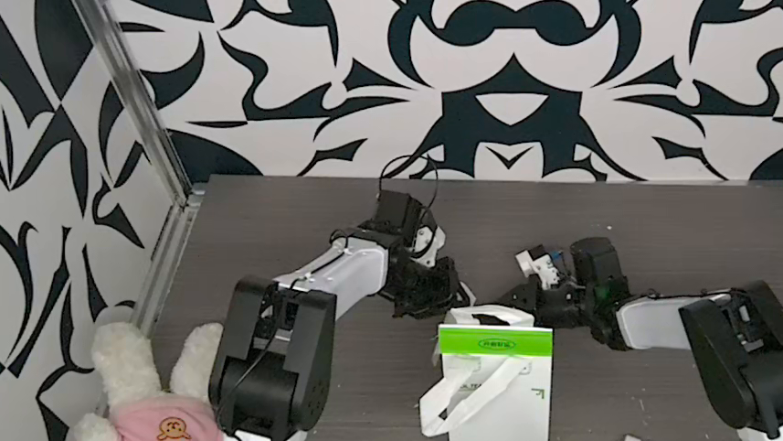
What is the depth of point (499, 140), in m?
1.20
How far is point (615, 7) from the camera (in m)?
1.02
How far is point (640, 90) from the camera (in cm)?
112.0
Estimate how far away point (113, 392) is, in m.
0.88
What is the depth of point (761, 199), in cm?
124.4
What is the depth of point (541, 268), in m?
1.04
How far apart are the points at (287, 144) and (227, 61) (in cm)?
17.3
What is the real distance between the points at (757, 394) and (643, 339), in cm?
20.7
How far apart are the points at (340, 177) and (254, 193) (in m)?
0.16
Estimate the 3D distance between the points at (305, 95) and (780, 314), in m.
0.80
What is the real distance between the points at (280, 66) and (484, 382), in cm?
63.9
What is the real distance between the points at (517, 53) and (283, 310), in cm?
61.3
